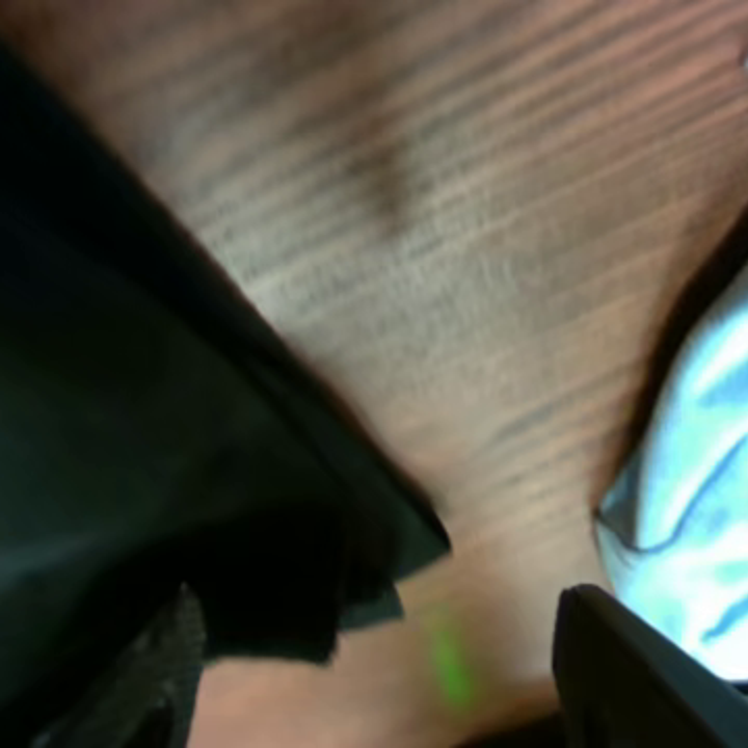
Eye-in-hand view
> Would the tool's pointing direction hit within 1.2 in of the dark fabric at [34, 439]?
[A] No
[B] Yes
[A]
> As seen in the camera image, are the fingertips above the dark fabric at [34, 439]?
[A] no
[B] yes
[A]
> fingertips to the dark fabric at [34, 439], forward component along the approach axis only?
1.1 in
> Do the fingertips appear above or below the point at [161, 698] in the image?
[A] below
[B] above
[B]
